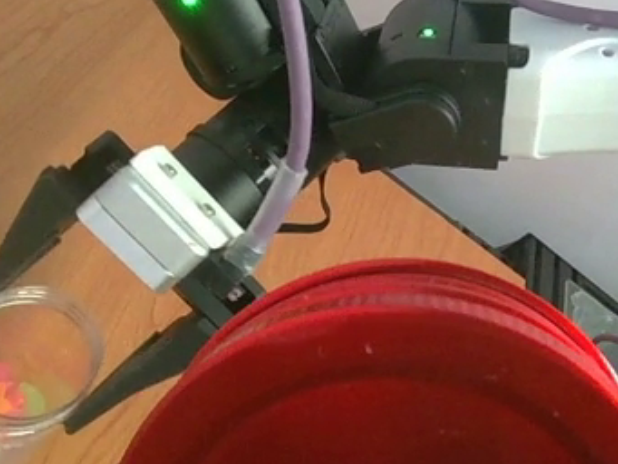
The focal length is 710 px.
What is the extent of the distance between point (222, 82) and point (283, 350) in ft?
0.924

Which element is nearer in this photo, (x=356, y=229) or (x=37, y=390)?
(x=37, y=390)

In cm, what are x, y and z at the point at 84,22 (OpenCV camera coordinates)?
(-18.4, -17.2, 61.2)

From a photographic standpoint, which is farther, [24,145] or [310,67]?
[24,145]

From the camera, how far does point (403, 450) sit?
6.7 cm

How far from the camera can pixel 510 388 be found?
0.064 metres

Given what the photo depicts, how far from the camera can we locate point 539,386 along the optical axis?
64mm

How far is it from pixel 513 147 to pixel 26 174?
13.38 inches

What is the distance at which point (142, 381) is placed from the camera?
315 millimetres

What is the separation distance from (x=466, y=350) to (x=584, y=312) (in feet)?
2.571

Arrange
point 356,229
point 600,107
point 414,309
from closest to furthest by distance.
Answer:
point 414,309, point 600,107, point 356,229

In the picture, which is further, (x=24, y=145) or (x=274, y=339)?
(x=24, y=145)

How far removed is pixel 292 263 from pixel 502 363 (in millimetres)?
525

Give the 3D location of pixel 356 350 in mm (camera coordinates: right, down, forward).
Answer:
(5, 11, 66)

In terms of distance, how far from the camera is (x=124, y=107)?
58.5 centimetres

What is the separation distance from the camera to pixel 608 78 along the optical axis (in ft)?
0.946

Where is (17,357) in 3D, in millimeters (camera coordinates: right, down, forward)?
(-128, 56, 328)

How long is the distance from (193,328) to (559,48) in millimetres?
195

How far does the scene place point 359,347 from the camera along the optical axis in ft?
0.216

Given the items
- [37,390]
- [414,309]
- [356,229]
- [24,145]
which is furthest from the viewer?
[356,229]

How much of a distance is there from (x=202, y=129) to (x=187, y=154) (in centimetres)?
1.8

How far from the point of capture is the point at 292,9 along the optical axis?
0.919ft

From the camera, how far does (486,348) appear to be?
64mm
